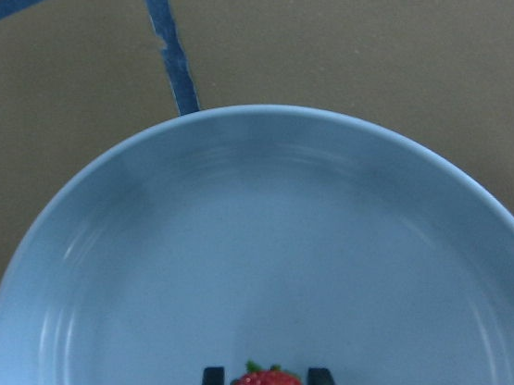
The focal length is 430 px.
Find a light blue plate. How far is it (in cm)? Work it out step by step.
Location: (298, 237)
Edge pixels: (253, 105), (253, 358)
Size in pixels = 358 - 105 = 253 px
Physical size ~ 9.2 cm
Distance from the camera = focal length * physical size / size in pixels = 430 * 9.2 / 253 = 15.6 cm
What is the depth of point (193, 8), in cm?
17.7
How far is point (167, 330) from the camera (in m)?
0.164
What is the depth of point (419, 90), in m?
0.158
